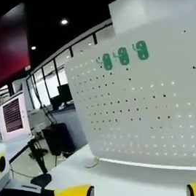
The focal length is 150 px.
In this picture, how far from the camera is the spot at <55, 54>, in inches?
About 210.1 inches
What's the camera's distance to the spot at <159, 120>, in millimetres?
About 340 millimetres
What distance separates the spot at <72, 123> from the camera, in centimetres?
About 246.8 centimetres
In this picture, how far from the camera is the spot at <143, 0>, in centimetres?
About 236.1 centimetres
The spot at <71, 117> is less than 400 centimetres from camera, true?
Yes
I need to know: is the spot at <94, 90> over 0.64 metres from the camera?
No
